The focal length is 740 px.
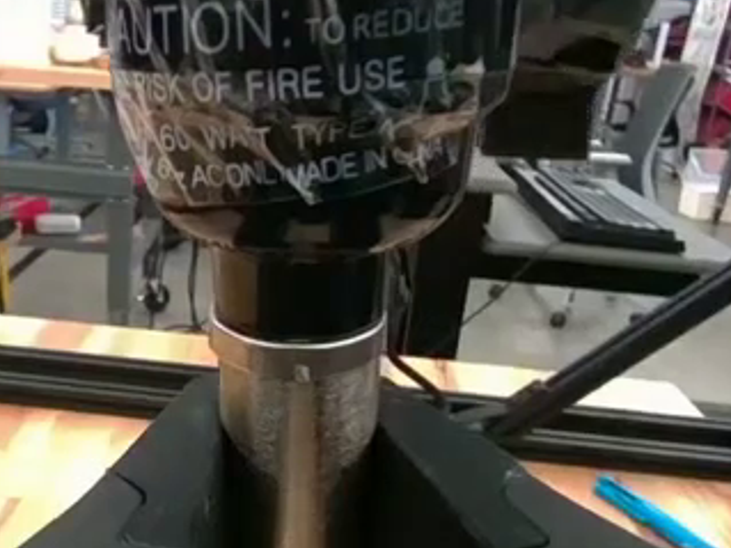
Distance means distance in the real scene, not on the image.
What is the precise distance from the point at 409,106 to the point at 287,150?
1.2 centimetres

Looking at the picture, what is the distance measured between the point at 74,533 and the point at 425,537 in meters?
0.036

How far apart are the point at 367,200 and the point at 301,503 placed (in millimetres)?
36

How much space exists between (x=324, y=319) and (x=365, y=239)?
0.41 inches

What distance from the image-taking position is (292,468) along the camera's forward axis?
83mm

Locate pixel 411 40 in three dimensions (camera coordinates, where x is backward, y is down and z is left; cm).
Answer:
(-7.1, -2.2, -0.4)

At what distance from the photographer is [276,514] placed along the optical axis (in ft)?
0.278

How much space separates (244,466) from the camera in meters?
0.085

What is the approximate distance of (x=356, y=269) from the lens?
0.081 meters

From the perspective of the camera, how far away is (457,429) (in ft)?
0.299

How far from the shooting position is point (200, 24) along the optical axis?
68mm

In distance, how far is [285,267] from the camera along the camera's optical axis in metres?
0.078

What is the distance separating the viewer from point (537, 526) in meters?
0.069

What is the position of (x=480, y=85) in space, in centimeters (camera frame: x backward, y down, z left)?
(-7.7, -1.9, -1.1)

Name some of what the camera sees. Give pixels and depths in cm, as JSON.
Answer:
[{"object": "socket stand", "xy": [294, 448], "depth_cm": 8.3}]
